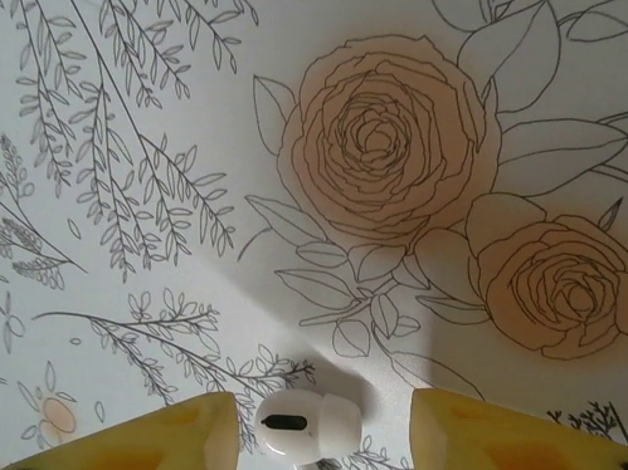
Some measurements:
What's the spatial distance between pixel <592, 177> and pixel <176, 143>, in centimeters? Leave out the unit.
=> 8.3
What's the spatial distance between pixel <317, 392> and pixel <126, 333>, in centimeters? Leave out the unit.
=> 5.5
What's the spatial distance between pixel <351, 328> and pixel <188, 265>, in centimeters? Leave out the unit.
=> 4.2
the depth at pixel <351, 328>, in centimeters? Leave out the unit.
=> 10.5
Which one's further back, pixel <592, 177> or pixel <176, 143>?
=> pixel <176, 143>
